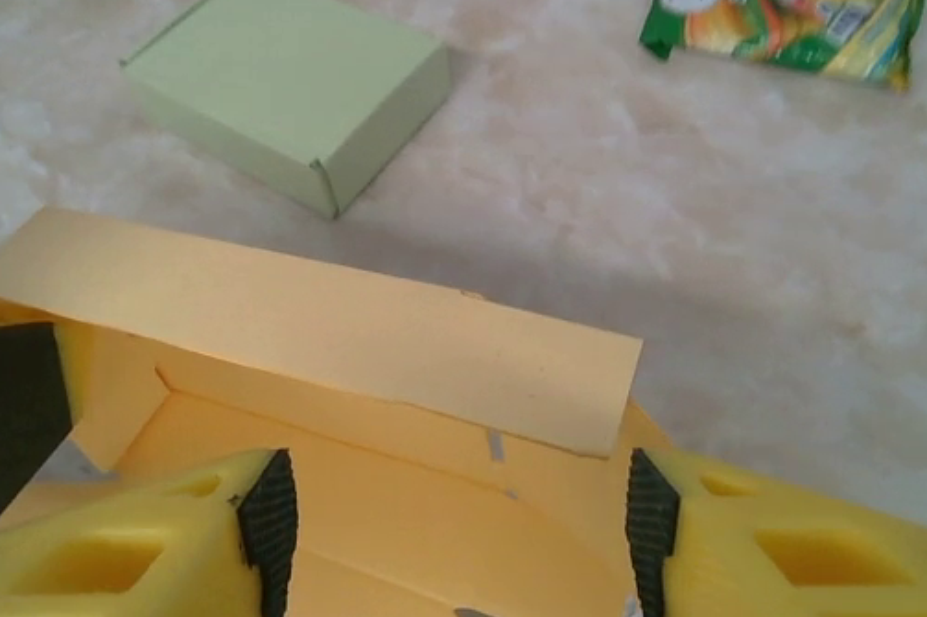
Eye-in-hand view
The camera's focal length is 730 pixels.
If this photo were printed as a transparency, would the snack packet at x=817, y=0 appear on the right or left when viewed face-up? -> right
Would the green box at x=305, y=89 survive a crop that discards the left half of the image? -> no
